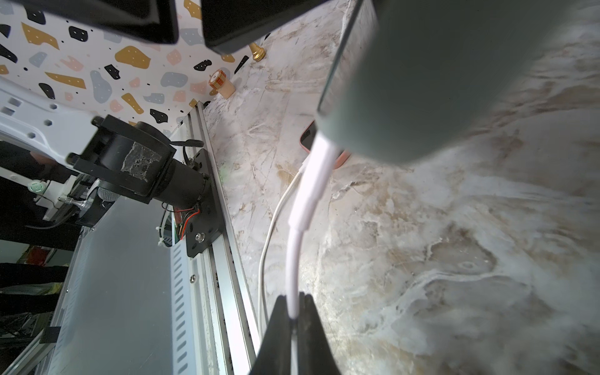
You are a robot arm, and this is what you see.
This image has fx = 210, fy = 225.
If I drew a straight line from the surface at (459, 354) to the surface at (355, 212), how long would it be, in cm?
11.1 cm.
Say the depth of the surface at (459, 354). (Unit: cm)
12.8 cm.
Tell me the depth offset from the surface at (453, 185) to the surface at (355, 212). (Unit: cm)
3.5 cm.
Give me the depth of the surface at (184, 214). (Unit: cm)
34.1 cm.
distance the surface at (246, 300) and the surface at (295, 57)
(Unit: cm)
36.8 cm.
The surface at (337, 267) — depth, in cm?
18.9 cm.
